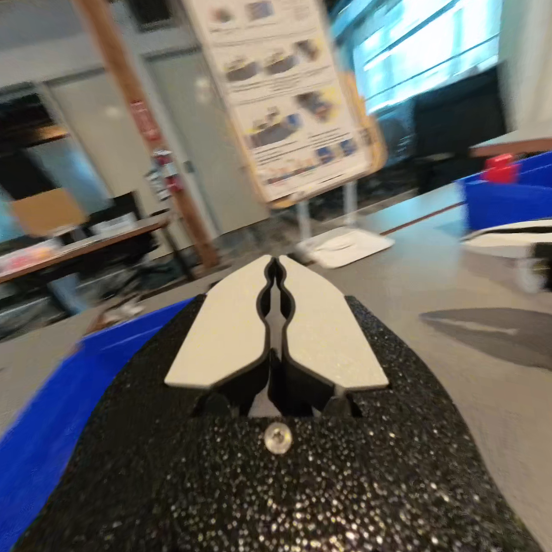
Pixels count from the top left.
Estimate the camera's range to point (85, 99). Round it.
289 centimeters.

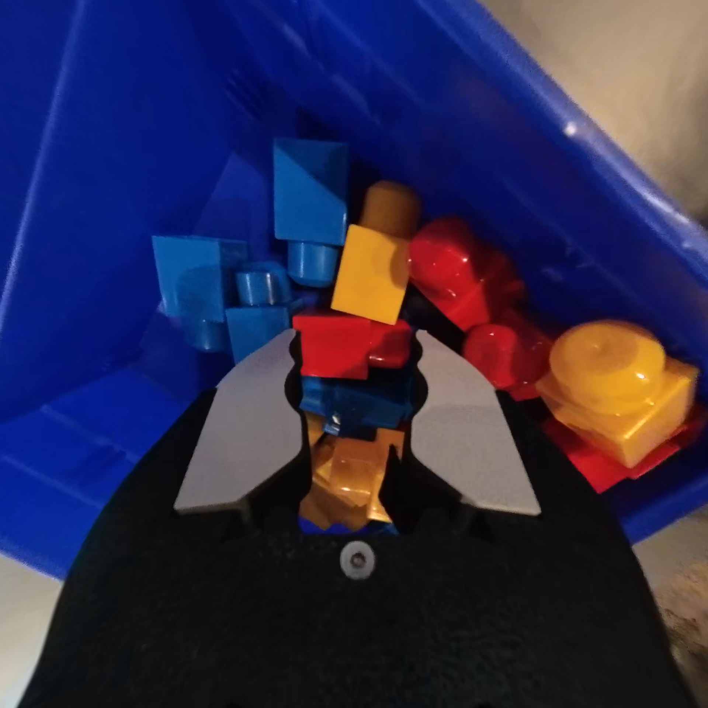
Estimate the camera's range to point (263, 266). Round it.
15 centimeters.

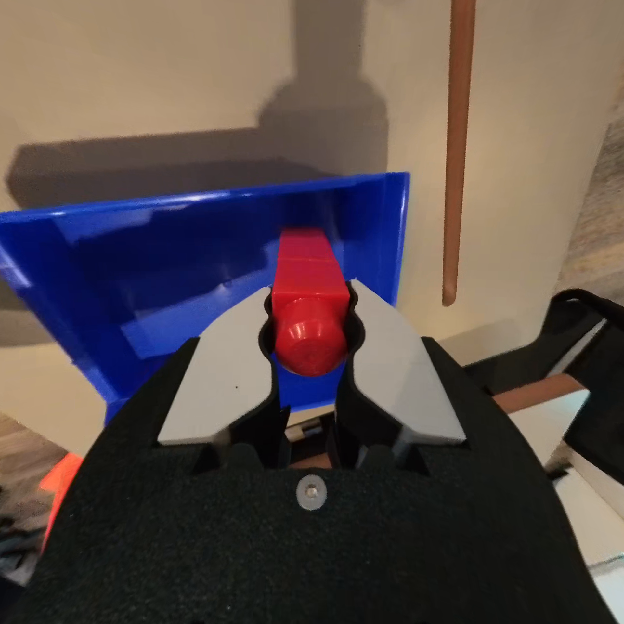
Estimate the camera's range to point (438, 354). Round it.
8 centimeters.

